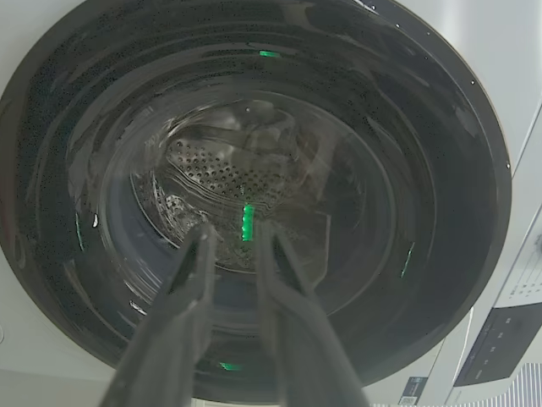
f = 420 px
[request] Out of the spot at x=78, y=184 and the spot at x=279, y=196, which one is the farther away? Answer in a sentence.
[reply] The spot at x=279, y=196 lies farther out.
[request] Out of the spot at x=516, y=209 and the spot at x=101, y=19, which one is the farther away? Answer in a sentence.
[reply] The spot at x=516, y=209 lies farther out.
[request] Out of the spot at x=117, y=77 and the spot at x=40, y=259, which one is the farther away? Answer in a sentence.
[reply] The spot at x=40, y=259 lies farther out.
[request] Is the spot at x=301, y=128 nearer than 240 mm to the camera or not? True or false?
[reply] False
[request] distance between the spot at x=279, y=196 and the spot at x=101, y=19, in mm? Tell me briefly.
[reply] Best guess: 254 mm.
